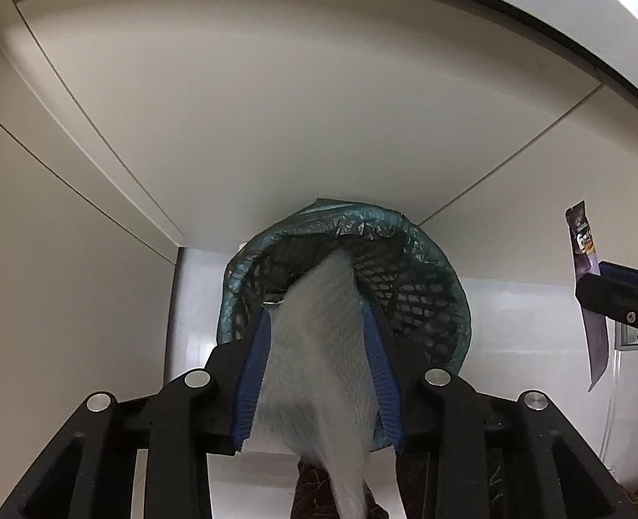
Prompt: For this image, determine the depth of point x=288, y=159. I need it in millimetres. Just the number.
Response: 306

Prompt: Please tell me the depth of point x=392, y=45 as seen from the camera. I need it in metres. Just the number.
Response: 0.160

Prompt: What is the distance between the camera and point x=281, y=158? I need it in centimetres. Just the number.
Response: 30.4

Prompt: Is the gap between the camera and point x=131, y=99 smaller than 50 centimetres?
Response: Yes.

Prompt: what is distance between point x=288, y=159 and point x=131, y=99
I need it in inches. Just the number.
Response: 6.1

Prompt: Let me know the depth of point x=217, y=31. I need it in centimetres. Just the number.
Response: 15.4

